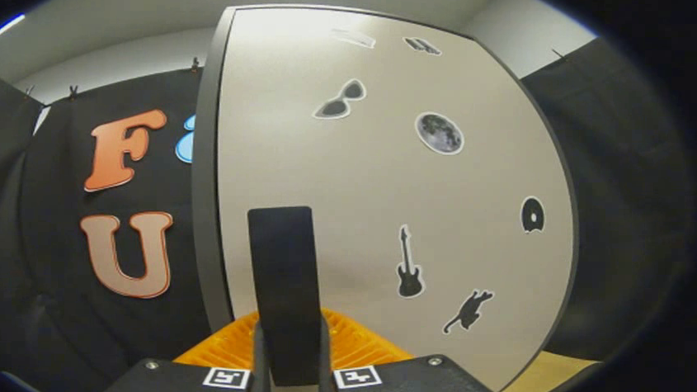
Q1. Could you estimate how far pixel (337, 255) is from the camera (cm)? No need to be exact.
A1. The camera sees pixel (337, 255) at a depth of 17 centimeters.

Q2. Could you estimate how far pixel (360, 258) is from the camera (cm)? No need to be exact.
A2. The camera sees pixel (360, 258) at a depth of 17 centimeters.

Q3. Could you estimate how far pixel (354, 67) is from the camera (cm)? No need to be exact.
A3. The camera sees pixel (354, 67) at a depth of 21 centimeters.

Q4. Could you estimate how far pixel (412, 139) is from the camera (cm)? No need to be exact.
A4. The camera sees pixel (412, 139) at a depth of 21 centimeters.

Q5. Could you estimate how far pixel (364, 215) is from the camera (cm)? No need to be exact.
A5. The camera sees pixel (364, 215) at a depth of 18 centimeters.

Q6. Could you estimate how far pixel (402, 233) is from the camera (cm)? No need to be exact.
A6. The camera sees pixel (402, 233) at a depth of 19 centimeters.

